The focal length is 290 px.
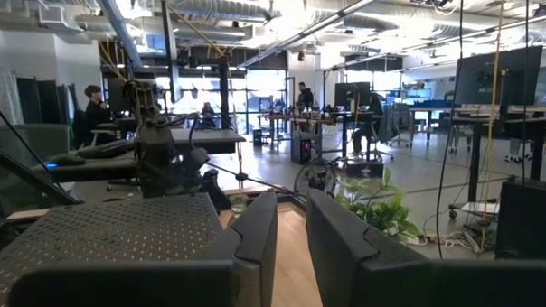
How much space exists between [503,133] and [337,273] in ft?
9.471

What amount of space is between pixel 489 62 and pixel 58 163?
298.0cm

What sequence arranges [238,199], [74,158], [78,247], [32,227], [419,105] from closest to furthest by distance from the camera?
[78,247] → [32,227] → [238,199] → [74,158] → [419,105]

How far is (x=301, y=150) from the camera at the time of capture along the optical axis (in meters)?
5.332

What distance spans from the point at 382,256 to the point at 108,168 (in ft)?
4.011

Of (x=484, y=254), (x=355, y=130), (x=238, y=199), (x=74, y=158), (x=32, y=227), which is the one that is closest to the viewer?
(x=32, y=227)

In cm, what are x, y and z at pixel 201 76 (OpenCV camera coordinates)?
(-131.3, -140.8, 530.0)

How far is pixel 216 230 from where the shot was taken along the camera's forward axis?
32.5cm

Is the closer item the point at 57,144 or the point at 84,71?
the point at 57,144

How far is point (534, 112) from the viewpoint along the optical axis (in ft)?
7.847

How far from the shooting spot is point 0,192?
188.4 cm

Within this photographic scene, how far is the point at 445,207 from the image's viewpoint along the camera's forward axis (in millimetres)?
3207

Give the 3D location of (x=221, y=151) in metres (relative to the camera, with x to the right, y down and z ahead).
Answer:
(-0.210, -0.009, 1.199)

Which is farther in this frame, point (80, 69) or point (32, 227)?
point (80, 69)

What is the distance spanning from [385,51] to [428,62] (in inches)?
33.73

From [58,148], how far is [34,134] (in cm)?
16.7

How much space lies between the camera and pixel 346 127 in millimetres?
5004

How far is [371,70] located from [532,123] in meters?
3.879

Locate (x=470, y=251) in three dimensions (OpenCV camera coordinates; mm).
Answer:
(1521, 756, 2285)

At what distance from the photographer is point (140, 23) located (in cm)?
485.7

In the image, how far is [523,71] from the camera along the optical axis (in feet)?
7.187

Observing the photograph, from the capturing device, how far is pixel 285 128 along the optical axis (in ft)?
20.143

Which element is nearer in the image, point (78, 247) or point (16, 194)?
point (78, 247)
